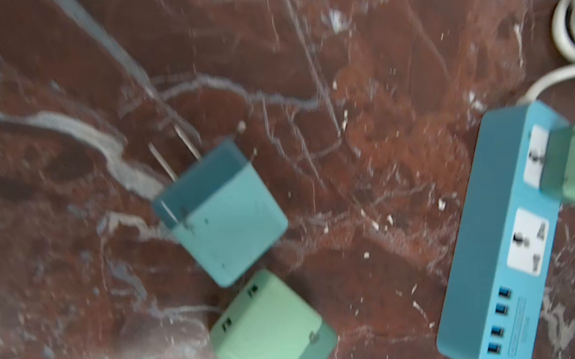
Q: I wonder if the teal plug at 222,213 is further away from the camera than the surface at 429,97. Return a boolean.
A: False
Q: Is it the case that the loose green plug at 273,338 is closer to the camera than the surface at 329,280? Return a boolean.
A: True
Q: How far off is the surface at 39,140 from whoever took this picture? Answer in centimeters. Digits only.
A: 13.3
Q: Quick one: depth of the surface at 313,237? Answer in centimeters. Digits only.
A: 17.6
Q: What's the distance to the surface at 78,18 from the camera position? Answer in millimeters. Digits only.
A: 141
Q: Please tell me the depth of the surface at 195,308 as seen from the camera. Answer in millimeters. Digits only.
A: 151
